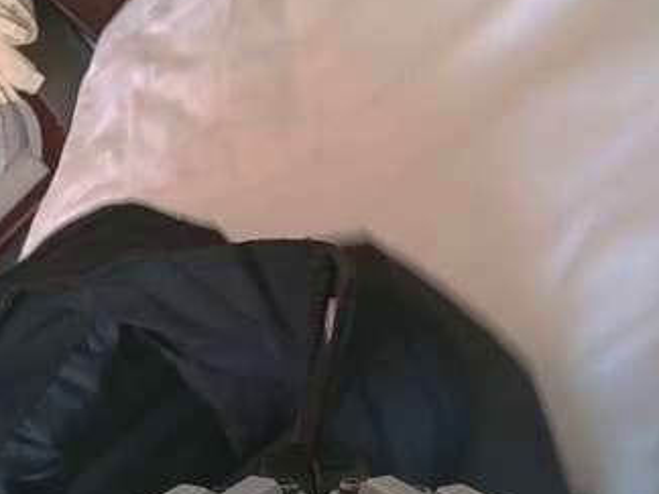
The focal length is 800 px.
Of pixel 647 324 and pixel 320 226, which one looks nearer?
pixel 647 324

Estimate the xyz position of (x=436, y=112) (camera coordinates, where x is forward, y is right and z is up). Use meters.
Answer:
(0.517, 0.067, 0.085)

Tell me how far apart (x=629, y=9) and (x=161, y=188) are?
48.3 centimetres

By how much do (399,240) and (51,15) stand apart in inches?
118.80

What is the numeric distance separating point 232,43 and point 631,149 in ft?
2.062

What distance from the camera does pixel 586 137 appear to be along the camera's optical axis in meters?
0.402

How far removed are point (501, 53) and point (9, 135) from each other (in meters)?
2.981

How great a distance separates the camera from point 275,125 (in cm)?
68.8

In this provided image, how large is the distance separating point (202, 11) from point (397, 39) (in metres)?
0.616

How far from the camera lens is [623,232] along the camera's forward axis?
0.350 meters

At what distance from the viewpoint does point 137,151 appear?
0.937m

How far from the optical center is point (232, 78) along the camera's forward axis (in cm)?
83.7

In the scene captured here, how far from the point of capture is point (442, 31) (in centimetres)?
57.2

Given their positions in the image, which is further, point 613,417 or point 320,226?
point 320,226

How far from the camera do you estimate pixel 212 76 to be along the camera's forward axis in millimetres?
898

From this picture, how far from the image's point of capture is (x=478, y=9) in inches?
21.82

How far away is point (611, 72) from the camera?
0.417 metres

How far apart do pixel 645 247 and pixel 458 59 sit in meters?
0.235

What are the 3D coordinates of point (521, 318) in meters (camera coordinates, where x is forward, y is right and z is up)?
(0.364, 0.085, -0.032)

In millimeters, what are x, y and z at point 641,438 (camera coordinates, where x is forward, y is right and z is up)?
(290, 111, -69)
